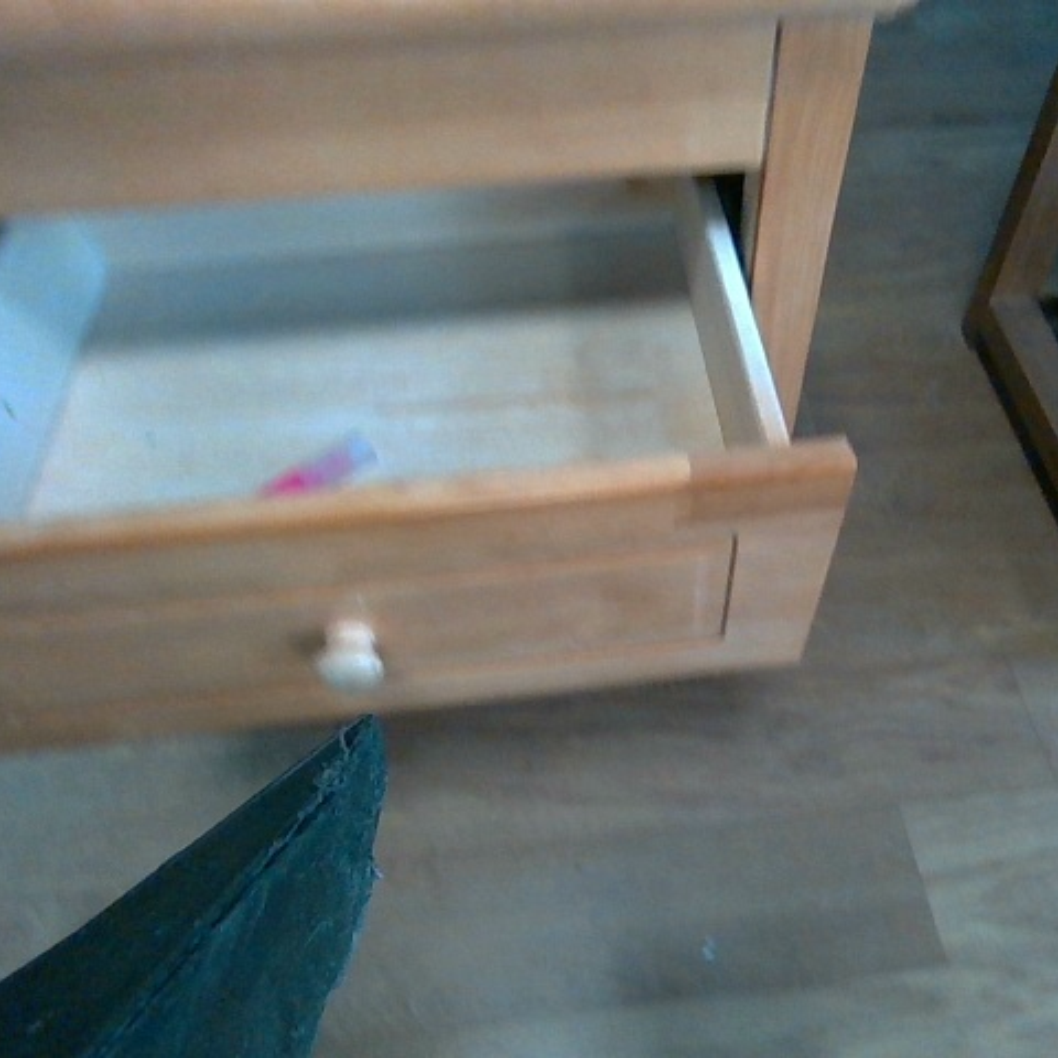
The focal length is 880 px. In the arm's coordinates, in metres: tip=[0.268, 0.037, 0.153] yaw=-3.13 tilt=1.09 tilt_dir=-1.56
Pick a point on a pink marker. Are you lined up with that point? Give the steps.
Pink marker: at (336, 463)
Where the gripper would land if lowered straight down: (659, 1025)
Gap right in the picture ≈ -0.151 m
Gap up in the picture ≈ 0.201 m
Picture right, in the arm's axes = (cos(yaw), sin(yaw)) = (cos(-3.13), sin(-3.13)) = (-1.000, -0.012)
Picture up, in the arm's axes = (-sin(yaw), cos(yaw)) = (0.012, -1.000)
Move = gap right × picture right + gap up × picture up = -0.151 × (-1.000, -0.012) + 0.201 × (0.012, -1.000) = (0.153, -0.199) m
Target = tip + move = (0.268, 0.037) + (0.153, -0.199) = (0.421, -0.162) m
Distance to move = √(0.153² + (-0.199)²) = 0.251 m
Lined up (within 0.02 m)? 0.251 ≥ 0.02, so no
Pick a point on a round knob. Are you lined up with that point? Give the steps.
Round knob: at (351, 666)
Where the gripper would land if lowered straight down: (659, 1025)
Gap right in the picture ≈ -0.124 m
Gap up in the picture ≈ 0.102 m
Picture right, in the arm's axes = (cos(yaw), sin(yaw)) = (cos(-3.13), sin(-3.13)) = (-1.000, -0.012)
Picture up, in the arm's axes = (-sin(yaw), cos(yaw)) = (0.012, -1.000)
Move = gap right × picture right + gap up × picture up = -0.124 × (-1.000, -0.012) + 0.102 × (0.012, -1.000) = (0.125, -0.101) m
Target = tip + move = (0.268, 0.037) + (0.125, -0.101) = (0.393, -0.064) m
Distance to move = √(0.125² + (-0.101)²) = 0.161 m
Lined up (within 0.02 m)? 0.161 ≥ 0.02, so no
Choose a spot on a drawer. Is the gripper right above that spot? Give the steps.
Drawer: at (587, 508)
Where the gripper would land if lowered straight down: (659, 1025)
Gap right in the picture ≈ -0.030 m
Gap up in the picture ≈ 0.134 m
Picture right, in the arm's axes = (cos(yaw), sin(yaw)) = (cos(-3.13), sin(-3.13)) = (-1.000, -0.012)
Picture up, in the arm's axes = (-sin(yaw), cos(yaw)) = (0.012, -1.000)
Move = gap right × picture right + gap up × picture up = -0.030 × (-1.000, -0.012) + 0.134 × (0.012, -1.000) = (0.032, -0.134) m
Target = tip + move = (0.268, 0.037) + (0.032, -0.134) = (0.300, -0.097) m
Distance to move = √(0.032² + (-0.134)²) = 0.138 m
Lined up (within 0.02 m)? 0.138 ≥ 0.02, so no
